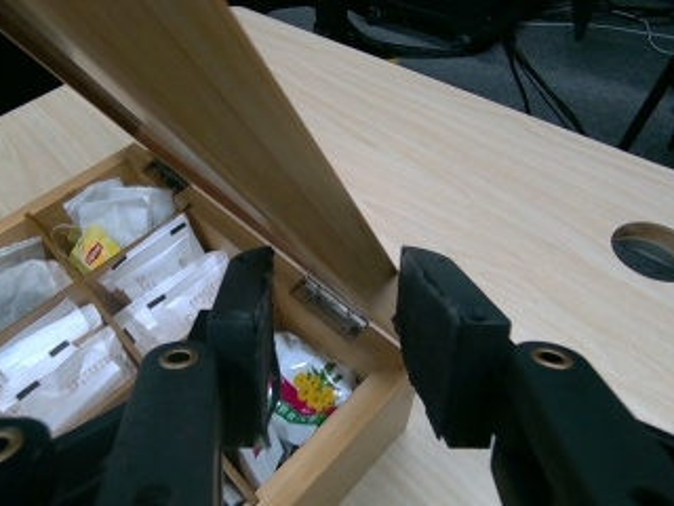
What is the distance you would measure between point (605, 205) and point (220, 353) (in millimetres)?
343

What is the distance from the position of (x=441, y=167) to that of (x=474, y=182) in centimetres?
2.9

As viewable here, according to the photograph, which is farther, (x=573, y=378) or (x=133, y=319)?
(x=133, y=319)

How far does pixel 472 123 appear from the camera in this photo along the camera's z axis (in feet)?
1.330

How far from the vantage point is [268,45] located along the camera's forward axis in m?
0.515

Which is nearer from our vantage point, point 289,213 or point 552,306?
point 289,213

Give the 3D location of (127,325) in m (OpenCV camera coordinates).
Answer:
(-0.105, 0.036, 0.220)

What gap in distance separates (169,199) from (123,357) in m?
0.096

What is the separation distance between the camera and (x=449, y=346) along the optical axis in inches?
2.96

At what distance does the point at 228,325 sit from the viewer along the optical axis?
71 millimetres

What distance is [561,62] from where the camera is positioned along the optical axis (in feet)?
5.269

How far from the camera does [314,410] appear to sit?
0.189m

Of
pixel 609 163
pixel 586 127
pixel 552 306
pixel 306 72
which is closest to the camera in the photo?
pixel 552 306

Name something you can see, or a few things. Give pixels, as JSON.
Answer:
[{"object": "hinge", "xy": [329, 304]}]

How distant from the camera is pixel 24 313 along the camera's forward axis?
0.716 feet

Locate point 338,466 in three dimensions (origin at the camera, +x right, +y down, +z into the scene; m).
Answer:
(0.000, 0.083, 0.177)

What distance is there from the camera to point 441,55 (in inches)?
65.89

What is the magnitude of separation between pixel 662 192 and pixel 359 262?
13.48 inches
